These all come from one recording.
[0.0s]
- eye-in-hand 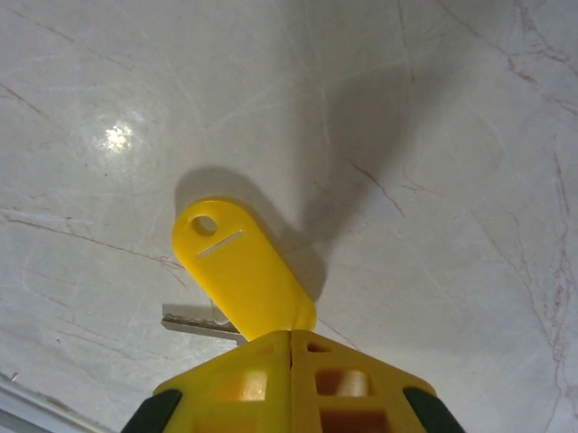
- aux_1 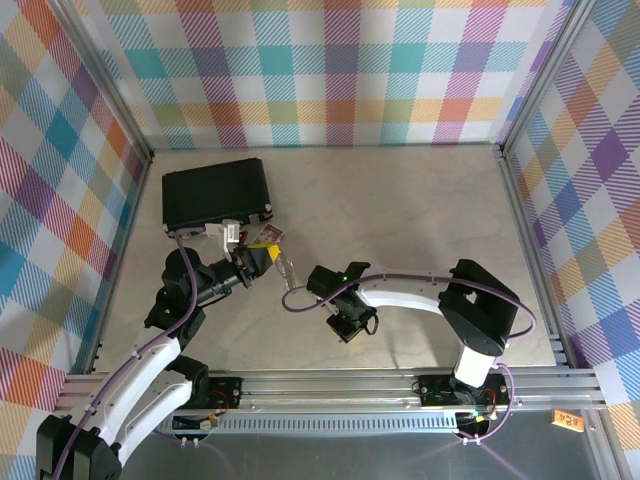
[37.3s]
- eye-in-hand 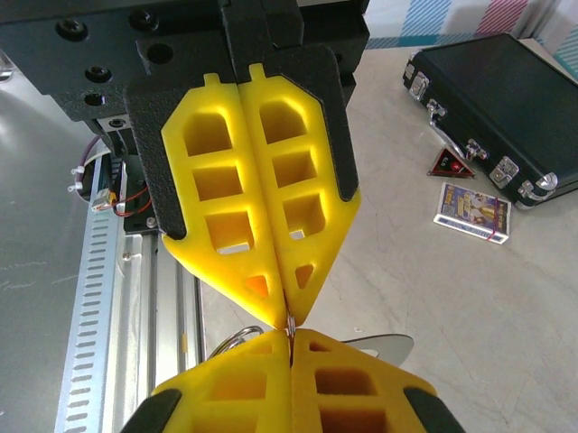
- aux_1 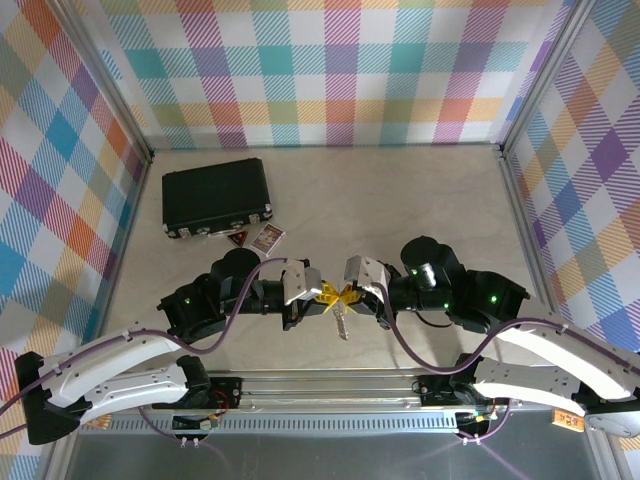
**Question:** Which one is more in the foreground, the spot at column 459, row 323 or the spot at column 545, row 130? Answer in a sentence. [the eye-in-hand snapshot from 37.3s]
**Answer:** The nearer to the camera, of the spot at column 459, row 323 and the spot at column 545, row 130, is the spot at column 459, row 323.

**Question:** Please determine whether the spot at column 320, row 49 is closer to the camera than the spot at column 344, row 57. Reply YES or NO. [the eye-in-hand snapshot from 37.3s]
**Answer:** YES

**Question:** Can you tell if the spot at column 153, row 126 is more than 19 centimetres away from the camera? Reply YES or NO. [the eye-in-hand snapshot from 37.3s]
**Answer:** NO

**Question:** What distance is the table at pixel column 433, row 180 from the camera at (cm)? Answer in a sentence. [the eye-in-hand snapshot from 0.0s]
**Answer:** The depth of the table at pixel column 433, row 180 is 8.0 centimetres.

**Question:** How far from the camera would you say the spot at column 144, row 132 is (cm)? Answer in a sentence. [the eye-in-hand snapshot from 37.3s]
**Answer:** The distance between the camera and the spot at column 144, row 132 comes out to 8.1 centimetres.

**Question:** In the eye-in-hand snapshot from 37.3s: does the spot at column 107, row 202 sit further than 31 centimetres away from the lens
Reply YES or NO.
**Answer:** YES

